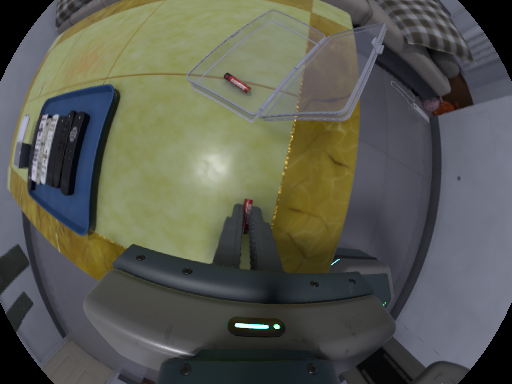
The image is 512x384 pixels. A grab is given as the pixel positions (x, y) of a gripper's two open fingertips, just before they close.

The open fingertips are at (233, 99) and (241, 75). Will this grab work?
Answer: Yes

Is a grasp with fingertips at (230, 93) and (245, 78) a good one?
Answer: Yes

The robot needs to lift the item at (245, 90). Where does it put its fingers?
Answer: [[229, 92], [245, 79]]

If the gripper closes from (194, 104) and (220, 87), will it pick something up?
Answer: Yes

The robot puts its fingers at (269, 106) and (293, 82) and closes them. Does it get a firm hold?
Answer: No

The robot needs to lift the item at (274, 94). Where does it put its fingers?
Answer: [[278, 74], [304, 80]]

